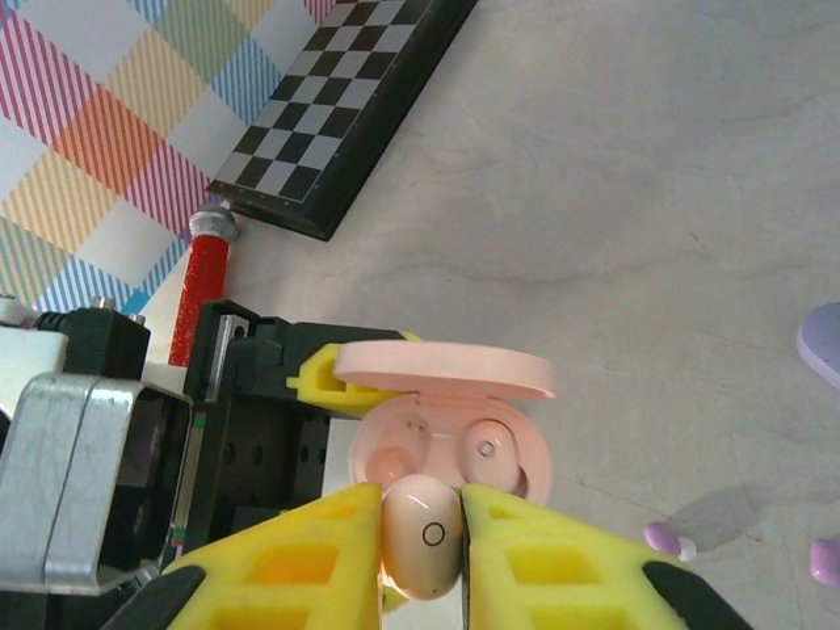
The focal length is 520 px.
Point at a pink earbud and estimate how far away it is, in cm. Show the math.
Pixel: (423, 519)
Edges: (422, 474), (422, 600)
Apparent size = 600 − 474 = 126 px
Real size ≈ 2.1 cm
Distance from the camera = focal length × real size ÷ apparent size = 520 × 2.1 ÷ 126 = 8.7 cm
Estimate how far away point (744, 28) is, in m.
0.426
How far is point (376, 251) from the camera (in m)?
0.498
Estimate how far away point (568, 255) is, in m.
0.407
